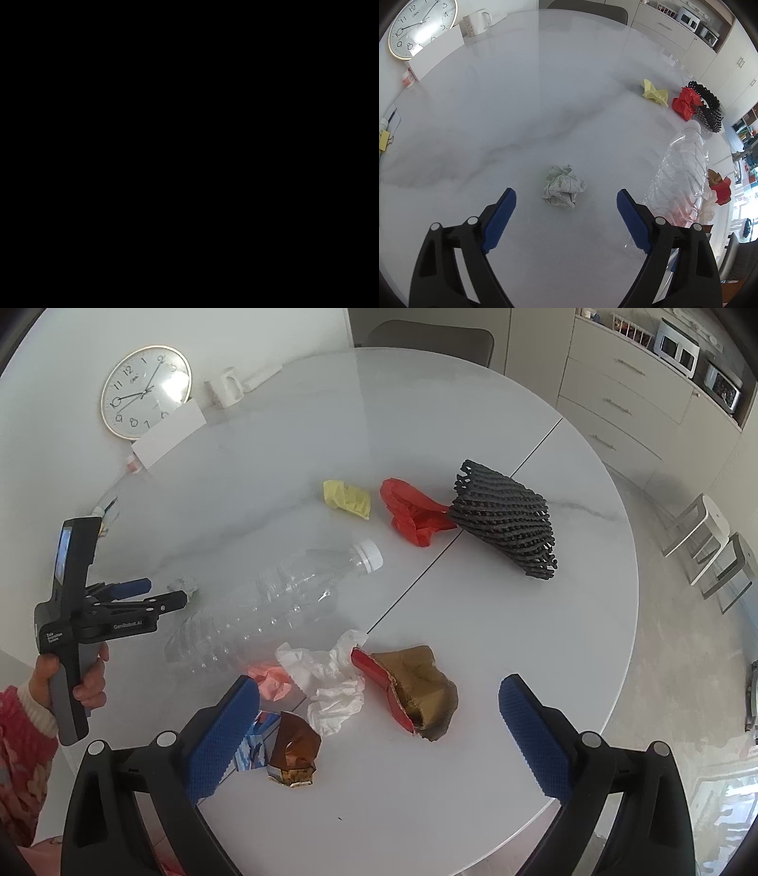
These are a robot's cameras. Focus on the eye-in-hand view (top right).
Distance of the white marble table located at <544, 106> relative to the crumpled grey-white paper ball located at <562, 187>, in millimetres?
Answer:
About 117 mm.
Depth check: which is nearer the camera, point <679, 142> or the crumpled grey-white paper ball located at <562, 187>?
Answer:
The crumpled grey-white paper ball located at <562, 187> is nearer the lens.
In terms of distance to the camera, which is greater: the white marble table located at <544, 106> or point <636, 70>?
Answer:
Point <636, 70> lies farther out.
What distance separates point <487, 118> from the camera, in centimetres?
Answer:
It's about 17.5 cm away.
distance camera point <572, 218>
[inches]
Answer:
5.5 in.
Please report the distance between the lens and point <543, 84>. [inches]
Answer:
About 8.2 in.
